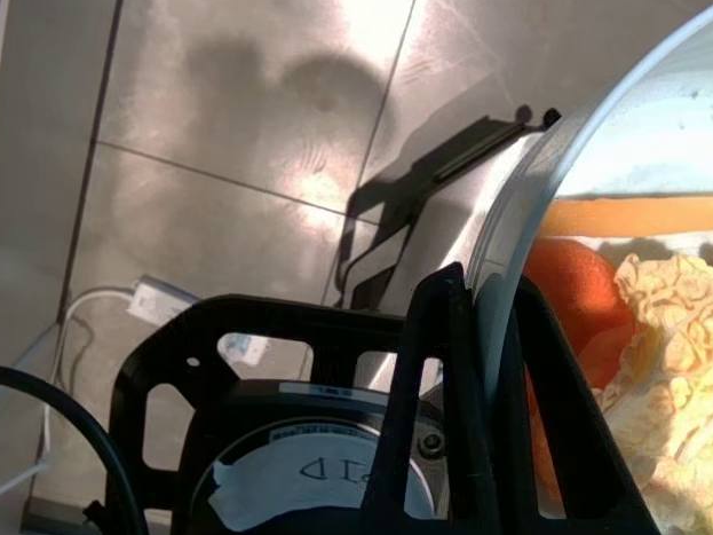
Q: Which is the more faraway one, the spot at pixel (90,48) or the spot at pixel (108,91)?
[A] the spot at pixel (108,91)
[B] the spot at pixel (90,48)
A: A
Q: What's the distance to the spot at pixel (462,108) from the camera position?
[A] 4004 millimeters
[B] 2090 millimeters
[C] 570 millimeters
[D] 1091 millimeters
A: D
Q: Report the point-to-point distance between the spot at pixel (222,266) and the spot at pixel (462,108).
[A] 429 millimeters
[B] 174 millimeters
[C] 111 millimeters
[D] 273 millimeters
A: A
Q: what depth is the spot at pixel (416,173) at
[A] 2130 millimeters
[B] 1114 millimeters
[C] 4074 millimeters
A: B
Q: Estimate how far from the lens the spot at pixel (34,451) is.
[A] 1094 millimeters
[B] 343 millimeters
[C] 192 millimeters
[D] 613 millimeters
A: A
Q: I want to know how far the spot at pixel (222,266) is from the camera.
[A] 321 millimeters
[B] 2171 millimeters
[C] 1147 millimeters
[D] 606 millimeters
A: C
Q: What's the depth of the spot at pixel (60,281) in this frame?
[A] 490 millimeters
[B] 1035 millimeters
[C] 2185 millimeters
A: B
